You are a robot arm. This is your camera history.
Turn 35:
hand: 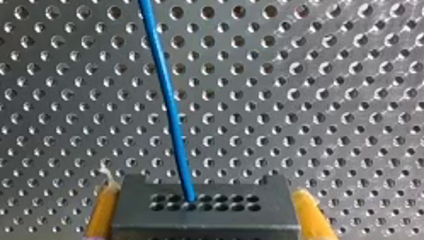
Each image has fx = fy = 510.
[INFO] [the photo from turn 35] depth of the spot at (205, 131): 36.8 cm
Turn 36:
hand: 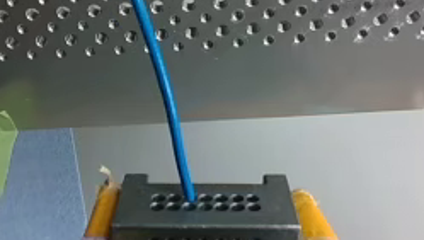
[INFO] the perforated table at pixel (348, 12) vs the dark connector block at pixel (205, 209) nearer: The dark connector block
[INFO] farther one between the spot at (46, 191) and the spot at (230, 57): The spot at (46, 191)
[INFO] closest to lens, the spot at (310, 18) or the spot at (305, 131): The spot at (310, 18)
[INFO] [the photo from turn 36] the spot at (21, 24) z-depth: 32.2 cm
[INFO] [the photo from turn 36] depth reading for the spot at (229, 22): 32.0 cm
